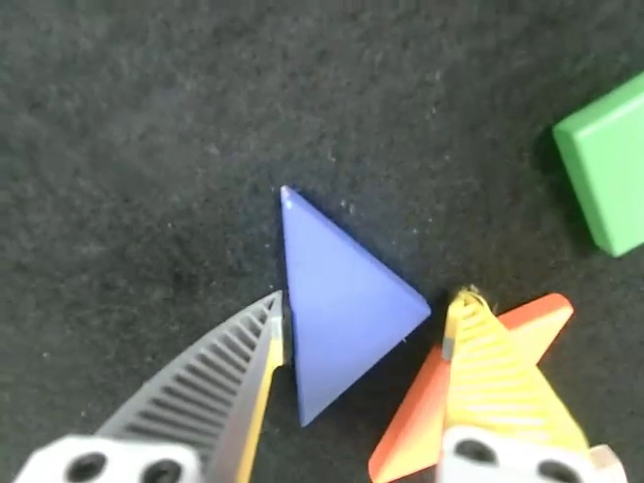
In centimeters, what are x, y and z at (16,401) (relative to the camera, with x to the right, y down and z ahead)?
(-7.8, 4.4, 12.1)

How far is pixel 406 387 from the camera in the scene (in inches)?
5.01

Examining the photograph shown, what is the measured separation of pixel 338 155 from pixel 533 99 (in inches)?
1.70

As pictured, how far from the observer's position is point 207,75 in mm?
92

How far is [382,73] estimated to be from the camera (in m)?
0.094

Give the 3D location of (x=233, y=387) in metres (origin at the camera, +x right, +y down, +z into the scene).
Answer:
(-0.015, 0.030, 0.090)

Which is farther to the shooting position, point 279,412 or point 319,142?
point 279,412

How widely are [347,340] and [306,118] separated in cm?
5.3

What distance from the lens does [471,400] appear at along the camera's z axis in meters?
0.085

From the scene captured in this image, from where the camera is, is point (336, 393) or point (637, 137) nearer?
point (637, 137)

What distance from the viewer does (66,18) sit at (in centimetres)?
8.7

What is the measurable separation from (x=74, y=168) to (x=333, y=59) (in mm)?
59

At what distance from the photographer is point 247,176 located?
0.101 m

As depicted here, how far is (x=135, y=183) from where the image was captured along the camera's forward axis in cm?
10.0

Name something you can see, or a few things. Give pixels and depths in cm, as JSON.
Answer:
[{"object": "dark blue triangle", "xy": [338, 302], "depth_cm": 10.7}, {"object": "green square", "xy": [610, 167], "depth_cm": 9.6}, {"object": "orange parallelogram", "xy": [408, 429], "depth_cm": 12.3}]

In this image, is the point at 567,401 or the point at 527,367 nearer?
the point at 527,367

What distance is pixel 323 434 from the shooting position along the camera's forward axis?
5.20 inches

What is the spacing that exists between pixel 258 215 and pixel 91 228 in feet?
0.123
